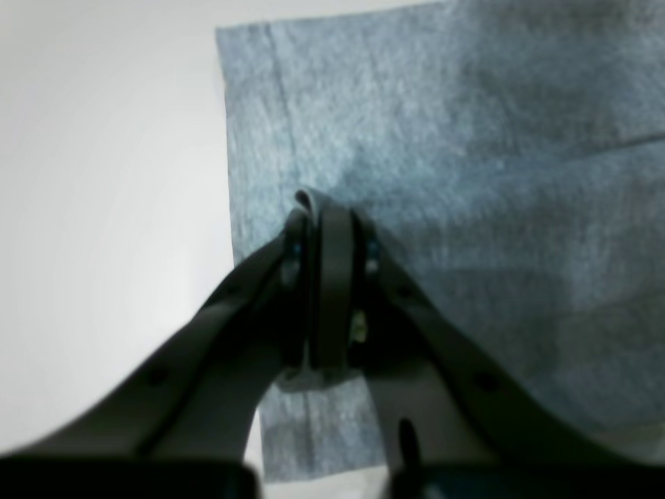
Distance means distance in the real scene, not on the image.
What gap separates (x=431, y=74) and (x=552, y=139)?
0.05m

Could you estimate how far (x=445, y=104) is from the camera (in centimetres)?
13.4

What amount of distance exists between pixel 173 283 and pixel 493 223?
129 millimetres

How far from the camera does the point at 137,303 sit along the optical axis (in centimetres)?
16.2

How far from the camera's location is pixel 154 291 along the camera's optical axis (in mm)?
162

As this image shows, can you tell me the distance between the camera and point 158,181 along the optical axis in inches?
6.35

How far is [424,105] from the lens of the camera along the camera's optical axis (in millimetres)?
134

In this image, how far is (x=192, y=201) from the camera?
0.16 m

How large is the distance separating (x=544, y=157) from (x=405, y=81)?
2.20 inches

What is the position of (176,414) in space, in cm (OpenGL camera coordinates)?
(-2.3, -2.5, -5.5)

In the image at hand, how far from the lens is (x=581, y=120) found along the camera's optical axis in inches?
5.28

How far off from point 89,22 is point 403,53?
13.7cm

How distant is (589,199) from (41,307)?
0.22 meters

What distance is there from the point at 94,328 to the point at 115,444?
5.41 inches

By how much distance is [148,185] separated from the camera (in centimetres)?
16.2

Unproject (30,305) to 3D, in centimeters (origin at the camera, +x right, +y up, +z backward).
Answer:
(-13.4, -2.5, -16.4)

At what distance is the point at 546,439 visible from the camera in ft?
0.18

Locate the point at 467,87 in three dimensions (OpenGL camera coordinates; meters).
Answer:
(0.048, 0.058, -0.135)
